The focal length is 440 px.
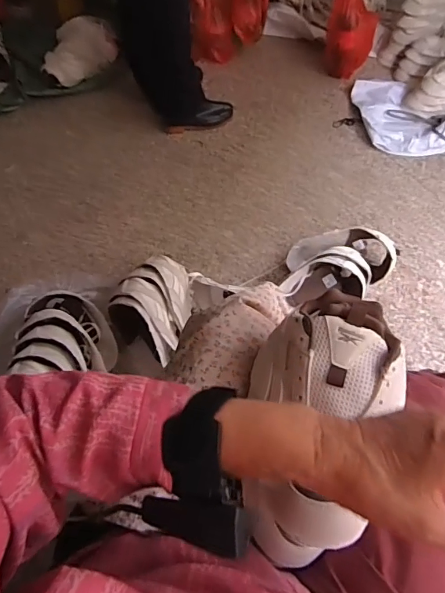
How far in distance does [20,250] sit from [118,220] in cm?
26.5

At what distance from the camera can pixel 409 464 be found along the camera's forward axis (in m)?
0.246

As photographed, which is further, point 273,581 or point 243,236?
point 243,236

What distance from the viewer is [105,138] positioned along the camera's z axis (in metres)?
1.478

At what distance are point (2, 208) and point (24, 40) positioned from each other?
101.4cm

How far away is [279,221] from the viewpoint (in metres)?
1.179

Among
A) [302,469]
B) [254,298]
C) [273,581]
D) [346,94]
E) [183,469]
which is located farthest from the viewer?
[346,94]

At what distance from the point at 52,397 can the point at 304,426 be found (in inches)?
6.40

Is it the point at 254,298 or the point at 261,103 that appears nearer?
the point at 254,298

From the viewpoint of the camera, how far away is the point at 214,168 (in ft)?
4.246

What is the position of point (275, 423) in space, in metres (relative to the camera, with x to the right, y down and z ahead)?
(0.032, 0.077, 0.272)

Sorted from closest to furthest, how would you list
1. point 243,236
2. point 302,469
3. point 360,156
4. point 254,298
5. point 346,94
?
point 302,469 → point 254,298 → point 243,236 → point 360,156 → point 346,94

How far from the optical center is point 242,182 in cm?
126.4

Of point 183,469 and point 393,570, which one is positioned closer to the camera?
point 183,469

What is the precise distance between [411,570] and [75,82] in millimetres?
1627

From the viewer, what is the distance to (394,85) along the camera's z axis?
4.689ft

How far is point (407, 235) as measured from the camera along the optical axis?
3.733 ft

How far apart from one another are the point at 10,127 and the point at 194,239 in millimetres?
811

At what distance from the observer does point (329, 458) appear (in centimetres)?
25.6

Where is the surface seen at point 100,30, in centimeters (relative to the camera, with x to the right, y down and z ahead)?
(-44.3, -96.3, 156.4)

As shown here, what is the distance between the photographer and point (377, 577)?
396 mm

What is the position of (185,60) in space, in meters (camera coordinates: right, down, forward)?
(-0.108, -0.692, 1.273)

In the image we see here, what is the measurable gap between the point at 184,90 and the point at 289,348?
3.750 feet
